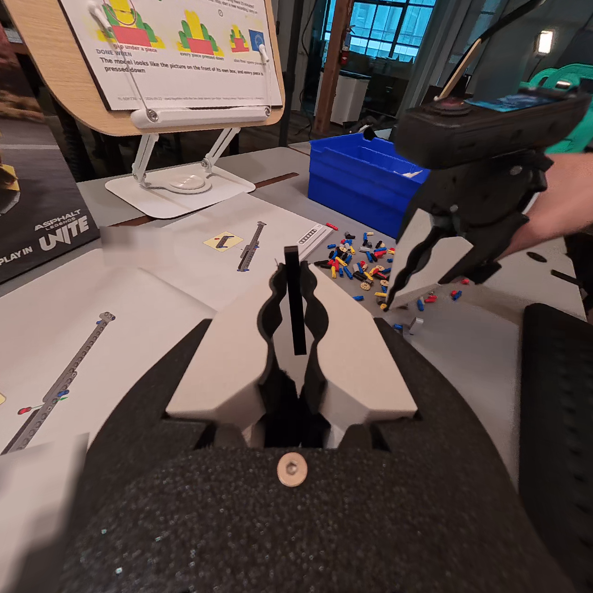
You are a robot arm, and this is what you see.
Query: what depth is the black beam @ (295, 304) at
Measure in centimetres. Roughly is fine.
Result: 15 cm
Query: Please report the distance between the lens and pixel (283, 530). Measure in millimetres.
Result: 42 mm
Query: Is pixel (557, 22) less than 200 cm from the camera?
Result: no
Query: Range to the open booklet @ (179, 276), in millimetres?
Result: 290 mm
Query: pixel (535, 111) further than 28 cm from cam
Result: no
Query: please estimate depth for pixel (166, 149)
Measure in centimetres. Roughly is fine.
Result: 225 cm
